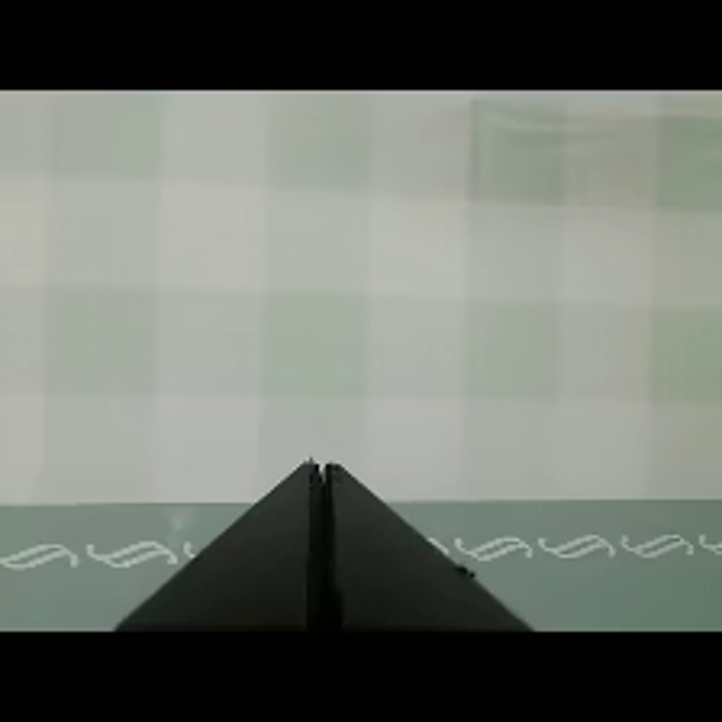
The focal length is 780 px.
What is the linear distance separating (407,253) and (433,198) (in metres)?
0.02

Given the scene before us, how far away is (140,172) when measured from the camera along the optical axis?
0.28m

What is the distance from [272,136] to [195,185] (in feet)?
0.11

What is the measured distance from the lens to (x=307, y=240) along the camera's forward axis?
285mm

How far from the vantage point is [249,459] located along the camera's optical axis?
283mm

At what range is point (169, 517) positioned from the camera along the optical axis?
280mm

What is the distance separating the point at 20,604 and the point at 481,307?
199mm

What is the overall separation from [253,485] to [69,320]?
8.8cm

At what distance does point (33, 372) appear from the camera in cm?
27.2

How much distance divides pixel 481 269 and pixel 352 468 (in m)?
0.09

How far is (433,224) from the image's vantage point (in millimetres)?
291

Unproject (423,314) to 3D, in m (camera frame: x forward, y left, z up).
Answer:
(0.291, -0.033, 0.022)

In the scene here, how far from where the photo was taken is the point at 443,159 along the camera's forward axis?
0.29 m

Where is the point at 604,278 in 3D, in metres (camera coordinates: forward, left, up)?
(0.301, -0.104, 0.037)

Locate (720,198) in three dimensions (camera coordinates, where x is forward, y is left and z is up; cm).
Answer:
(30.7, -15.2, 7.0)

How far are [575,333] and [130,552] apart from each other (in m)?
0.19

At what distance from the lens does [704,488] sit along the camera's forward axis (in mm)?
309

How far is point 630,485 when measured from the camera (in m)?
0.30
